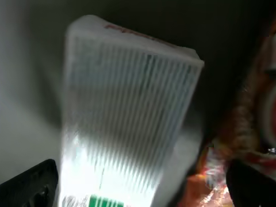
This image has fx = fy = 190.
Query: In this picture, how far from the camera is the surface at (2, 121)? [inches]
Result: 5.0 in
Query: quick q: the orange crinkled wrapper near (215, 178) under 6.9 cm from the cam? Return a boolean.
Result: False
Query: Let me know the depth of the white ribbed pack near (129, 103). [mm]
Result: 79 mm
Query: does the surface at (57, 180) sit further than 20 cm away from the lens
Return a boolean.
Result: False
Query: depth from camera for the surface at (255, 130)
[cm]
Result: 8.1 cm
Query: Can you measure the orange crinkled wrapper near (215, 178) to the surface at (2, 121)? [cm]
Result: 13.9 cm
